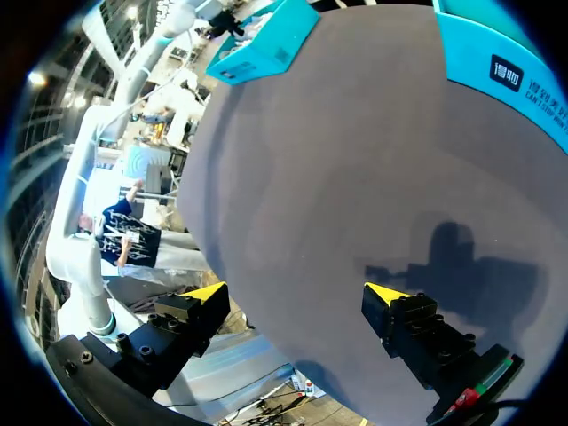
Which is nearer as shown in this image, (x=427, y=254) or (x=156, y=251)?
(x=427, y=254)

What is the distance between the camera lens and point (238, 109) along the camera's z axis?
532mm

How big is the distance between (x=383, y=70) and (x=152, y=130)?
16.172ft

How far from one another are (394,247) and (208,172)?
63.4cm

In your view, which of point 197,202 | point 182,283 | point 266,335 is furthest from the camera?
point 182,283

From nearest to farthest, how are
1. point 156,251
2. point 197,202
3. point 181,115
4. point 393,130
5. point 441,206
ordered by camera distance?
point 441,206
point 393,130
point 197,202
point 156,251
point 181,115

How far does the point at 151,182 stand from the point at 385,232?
9.614ft

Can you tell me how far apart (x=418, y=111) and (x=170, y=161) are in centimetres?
354.9

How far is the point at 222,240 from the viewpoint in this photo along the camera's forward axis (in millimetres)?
512

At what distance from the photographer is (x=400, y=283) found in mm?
223

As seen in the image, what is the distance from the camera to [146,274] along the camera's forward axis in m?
1.494

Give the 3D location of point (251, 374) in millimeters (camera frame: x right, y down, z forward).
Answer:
(-168, 583, 501)

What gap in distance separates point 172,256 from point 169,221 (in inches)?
120.64

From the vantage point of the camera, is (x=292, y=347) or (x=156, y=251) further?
(x=156, y=251)

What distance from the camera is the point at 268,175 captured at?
15.92 inches

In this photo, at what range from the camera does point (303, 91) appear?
0.357 metres

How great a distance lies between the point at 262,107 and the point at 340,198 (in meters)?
0.356

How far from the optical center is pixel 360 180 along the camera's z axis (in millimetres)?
273

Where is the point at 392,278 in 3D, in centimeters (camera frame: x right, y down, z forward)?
(13.7, 8.6, 23.1)

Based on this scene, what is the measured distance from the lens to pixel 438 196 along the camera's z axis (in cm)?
19.8

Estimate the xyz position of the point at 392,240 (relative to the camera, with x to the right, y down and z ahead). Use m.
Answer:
(0.135, 0.032, 0.237)

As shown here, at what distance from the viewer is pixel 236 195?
477 millimetres

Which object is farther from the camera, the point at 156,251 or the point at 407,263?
the point at 156,251
